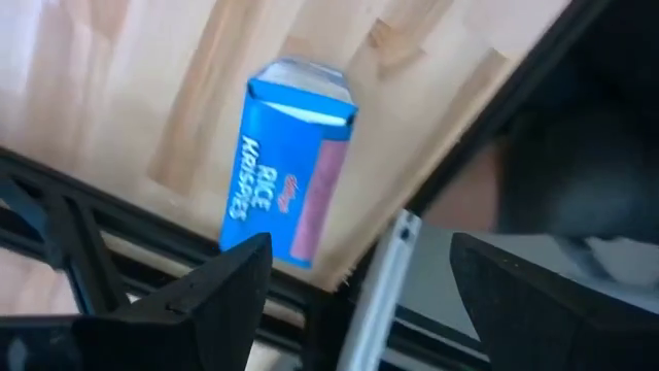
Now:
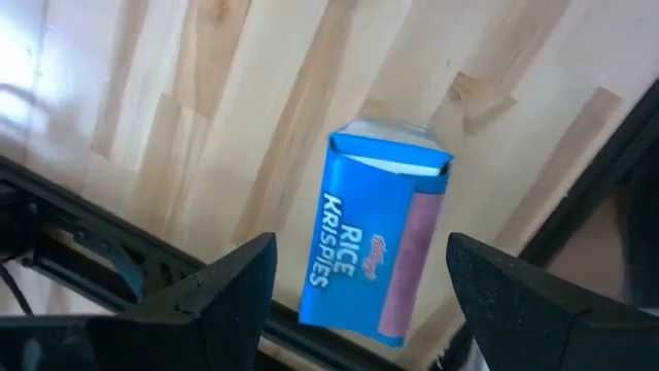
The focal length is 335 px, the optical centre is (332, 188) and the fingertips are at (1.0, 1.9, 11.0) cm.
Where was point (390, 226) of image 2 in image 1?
[301, 167]
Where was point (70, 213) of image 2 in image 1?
out of view
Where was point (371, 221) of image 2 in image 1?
[285, 163]
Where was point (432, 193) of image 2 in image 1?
[339, 140]
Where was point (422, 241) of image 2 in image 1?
[329, 181]
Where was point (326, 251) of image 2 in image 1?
[245, 189]
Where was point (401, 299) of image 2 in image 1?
[310, 229]
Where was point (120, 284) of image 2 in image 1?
[15, 221]
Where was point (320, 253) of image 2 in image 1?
[239, 189]
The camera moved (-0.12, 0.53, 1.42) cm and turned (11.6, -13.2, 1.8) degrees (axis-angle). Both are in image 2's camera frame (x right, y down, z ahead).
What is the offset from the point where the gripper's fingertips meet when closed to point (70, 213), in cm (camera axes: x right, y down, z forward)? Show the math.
In image 1: out of view, so can't triangulate
Depth ≈ 26.2 cm
Right of the camera ≈ -20.8 cm
Down from the camera ≈ 2.0 cm
Offset = (right, down, depth) − fingertips = (-20.8, 2.0, 26.2) − (1.0, 1.9, 11.0) = (-21.8, 0.1, 15.2) cm
If I closed now, would that point be between the fingertips? no
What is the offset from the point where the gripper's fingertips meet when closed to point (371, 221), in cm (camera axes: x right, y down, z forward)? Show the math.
In image 1: (285, 163)
Lens distortion: small
With the camera's turn undone = (285, 163) rotated by (-11.6, 13.2, -1.8) degrees = (363, 232)
Shift in y = 232 − 221 = 11 px
Pixels from centre = 232 − 188 = 44 px
Depth = (focal length × move down − pixels from centre × move ahead) / shift = (335 × 0.53 − 44 × 1.42) / 11 = (177.55 − 62.48) / 11 = 115.07 / 11 = 10.5 cm
Right of the camera = (x − centre x) × depth / focal length = (371 − 332) × 10.5 / 335 = 1.2 cm
Down from the camera = (y − centre y) × depth / focal length = (221 − 188) × 10.5 / 335 = 1.0 cm
Offset = (right, down, depth) − fingertips = (1.2, 1.0, 10.5) − (1.0, 1.9, 11.0) = (0.2, -0.9, -0.5) cm
If I closed now, would that point be between the fingertips? yes
